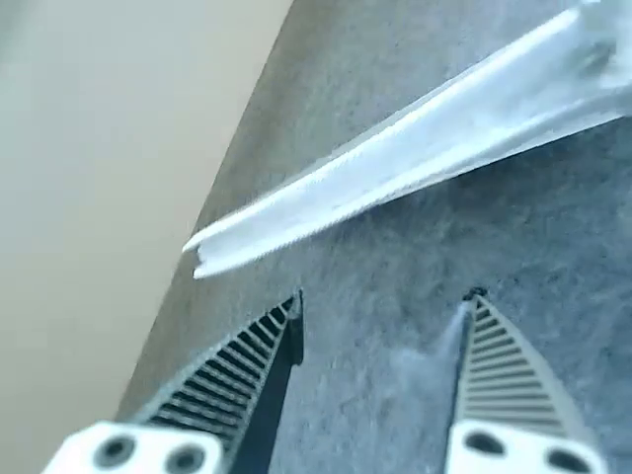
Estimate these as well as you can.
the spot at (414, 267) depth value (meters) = 0.243
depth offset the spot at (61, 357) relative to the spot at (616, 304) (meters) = 0.288
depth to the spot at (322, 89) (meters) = 0.376
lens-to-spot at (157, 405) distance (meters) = 0.086
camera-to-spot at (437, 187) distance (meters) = 0.249
